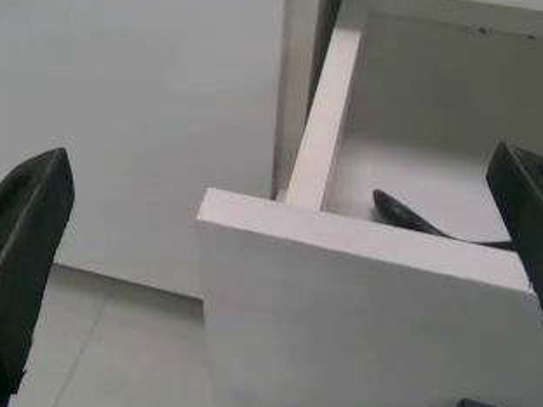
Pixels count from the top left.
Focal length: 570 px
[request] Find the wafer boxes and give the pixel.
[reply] Wafer boxes not visible.
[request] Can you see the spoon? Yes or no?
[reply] Yes.
